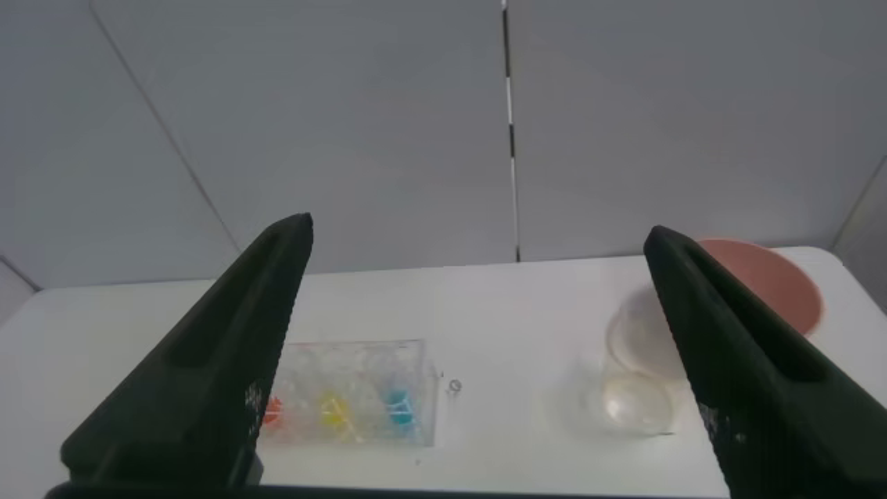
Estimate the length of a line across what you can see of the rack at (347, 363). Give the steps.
Real size ≈ 10.5 cm
Opposite edges: (349, 442), (352, 342)
Apparent size = sqrt((352 - 349)^2 + (442 - 342)^2) = 100 px
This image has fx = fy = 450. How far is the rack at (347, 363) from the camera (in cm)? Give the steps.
Depth = focal length * real size / apparent size = 450 * 10.5 / 100 = 47.2 cm
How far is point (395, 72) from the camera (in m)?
0.45
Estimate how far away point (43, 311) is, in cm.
70.7
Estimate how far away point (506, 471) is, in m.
0.43
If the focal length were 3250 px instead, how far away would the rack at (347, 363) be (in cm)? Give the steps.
Depth = focal length * real size / apparent size = 3250 * 10.5 / 100 = 341.2 cm
